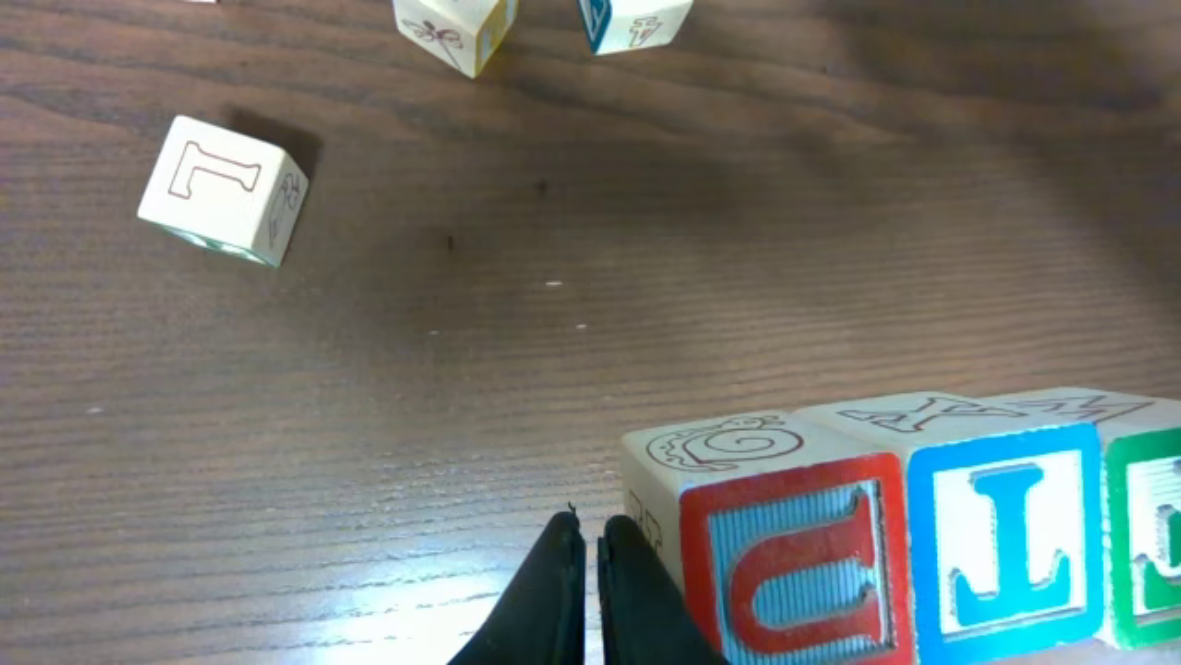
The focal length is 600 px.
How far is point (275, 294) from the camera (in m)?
0.190
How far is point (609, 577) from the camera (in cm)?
7.4
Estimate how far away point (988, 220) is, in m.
0.255
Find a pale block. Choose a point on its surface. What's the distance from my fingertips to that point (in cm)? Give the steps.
Where the fingertips would meet: at (588, 546), depth ≈ 9.5 cm
Pale block: at (227, 185), depth ≈ 16.3 cm
Ahead = object depth - fingertip depth = 16.3 - 9.5 = 6.8 cm
Right of the fingertips ≈ -9.9 cm
Down from the fingertips ≈ -7.4 cm
Straight-line distance = sqrt(ahead^2 + right^2 + down^2) = sqrt(6.8^2 + (-9.9)^2 + (-7.4)^2) = 14.1 cm
